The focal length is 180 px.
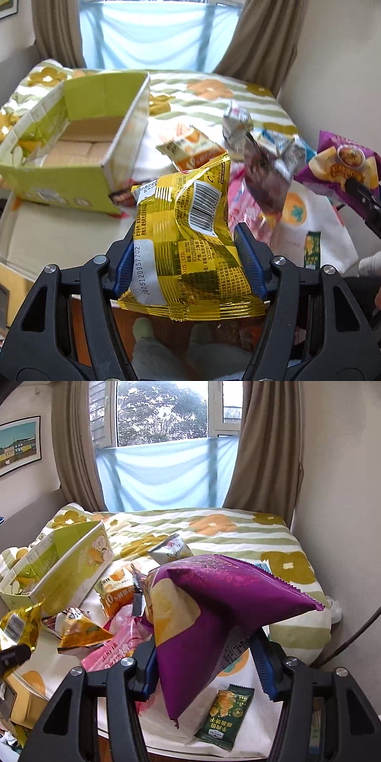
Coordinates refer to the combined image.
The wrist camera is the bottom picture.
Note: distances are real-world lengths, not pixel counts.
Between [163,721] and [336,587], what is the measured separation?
2.685 feet

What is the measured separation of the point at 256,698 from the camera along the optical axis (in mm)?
173

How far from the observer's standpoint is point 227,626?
0.308 feet

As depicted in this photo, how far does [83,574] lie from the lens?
1.133 feet

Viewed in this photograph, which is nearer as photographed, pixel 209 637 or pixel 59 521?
pixel 209 637

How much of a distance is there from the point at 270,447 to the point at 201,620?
1367 millimetres

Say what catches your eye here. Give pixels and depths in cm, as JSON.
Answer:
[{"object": "small dark green packet", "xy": [227, 715], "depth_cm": 16.2}, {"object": "purple chip bag", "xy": [222, 610], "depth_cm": 8.9}]

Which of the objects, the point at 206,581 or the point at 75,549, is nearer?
the point at 206,581

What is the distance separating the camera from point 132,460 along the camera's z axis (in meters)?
1.273

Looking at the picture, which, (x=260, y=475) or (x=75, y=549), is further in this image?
(x=260, y=475)

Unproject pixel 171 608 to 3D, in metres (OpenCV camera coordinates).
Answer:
(-0.010, 0.018, 0.089)

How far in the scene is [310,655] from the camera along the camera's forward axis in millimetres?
425

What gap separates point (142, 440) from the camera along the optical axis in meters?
1.195

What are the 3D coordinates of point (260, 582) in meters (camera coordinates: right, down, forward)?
(0.035, 0.005, 0.084)

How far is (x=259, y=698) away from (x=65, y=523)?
145.8 cm

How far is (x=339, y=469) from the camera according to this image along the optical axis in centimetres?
51.1

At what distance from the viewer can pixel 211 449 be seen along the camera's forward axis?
116.2 centimetres

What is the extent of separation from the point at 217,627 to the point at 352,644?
2.354ft
